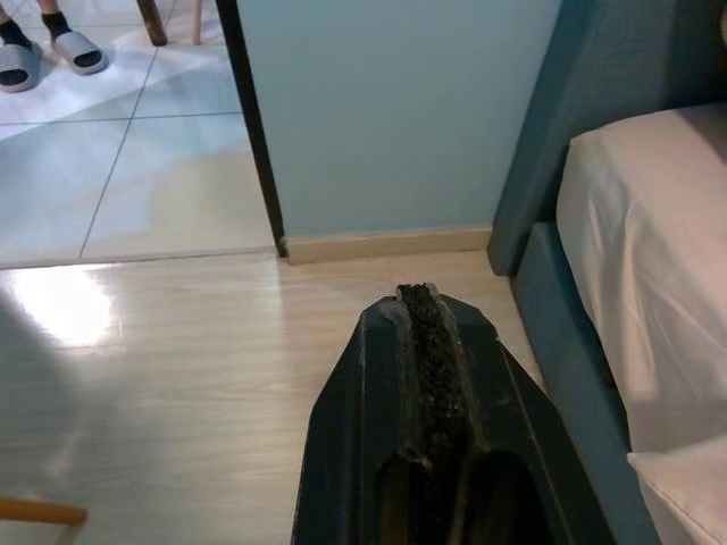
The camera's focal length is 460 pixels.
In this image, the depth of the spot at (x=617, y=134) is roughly 61.8 cm.
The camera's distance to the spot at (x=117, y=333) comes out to 88.3 cm.
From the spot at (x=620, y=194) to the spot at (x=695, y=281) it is 15.0 cm.
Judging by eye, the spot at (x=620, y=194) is 57.7 cm from the camera.
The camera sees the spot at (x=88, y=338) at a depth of 87.5 cm.
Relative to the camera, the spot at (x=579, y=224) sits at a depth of 66.3 cm.
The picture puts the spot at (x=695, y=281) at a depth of 47.1 cm.
